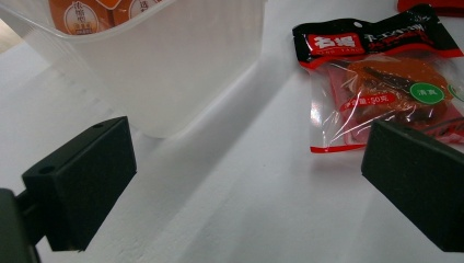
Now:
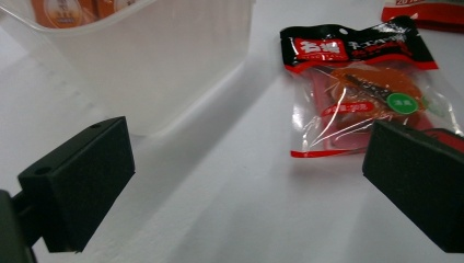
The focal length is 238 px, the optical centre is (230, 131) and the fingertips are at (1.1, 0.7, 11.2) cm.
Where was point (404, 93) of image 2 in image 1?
[428, 83]
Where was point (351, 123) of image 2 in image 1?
[372, 116]
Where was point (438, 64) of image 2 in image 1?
[462, 51]
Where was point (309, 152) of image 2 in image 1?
[329, 148]
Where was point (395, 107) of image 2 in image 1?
[420, 97]
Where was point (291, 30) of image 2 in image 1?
[304, 26]
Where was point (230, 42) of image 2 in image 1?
[243, 42]
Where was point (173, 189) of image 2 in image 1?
[193, 189]
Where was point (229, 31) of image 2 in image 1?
[242, 31]
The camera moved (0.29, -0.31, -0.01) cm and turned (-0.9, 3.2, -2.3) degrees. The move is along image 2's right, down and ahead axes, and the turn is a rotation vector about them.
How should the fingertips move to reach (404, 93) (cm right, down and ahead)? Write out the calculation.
Same point in image 1: (428, 83)
Lens distortion: small
With the camera's turn undone = (428, 83) rotated by (0.9, -3.2, 2.3) degrees = (409, 89)
Disparity in x = 409 − 404 = 5 px, too small to triangulate
Depth ≈ 15.4 cm
Right of the camera ≈ 11.4 cm
Down from the camera ≈ -2.4 cm
From the fingertips = (right, down, depth) − fingertips = (11.4, -2.4, 15.4) − (1.1, 0.7, 11.2) = (10.3, -3.1, 4.2) cm
Between the fingers? no
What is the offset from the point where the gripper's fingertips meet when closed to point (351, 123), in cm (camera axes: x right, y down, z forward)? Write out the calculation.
Same point in image 1: (372, 116)
Lens distortion: small
With the camera's turn undone = (372, 116) rotated by (0.9, -3.2, 2.3) degrees = (355, 118)
Disparity in y = 118 − 123 = -5 px, too small to triangulate
Depth ≈ 15.5 cm
Right of the camera = (x − centre x) × depth / focal length = (351 − 230) × 15.5 / 238 = 7.9 cm
Down from the camera = (y − centre y) × depth / focal length = (123 − 131) × 15.5 / 238 = -0.5 cm
From the fingertips = (right, down, depth) − fingertips = (7.9, -0.5, 15.5) − (1.1, 0.7, 11.2) = (6.8, -1.2, 4.3) cm
Between the fingers? no
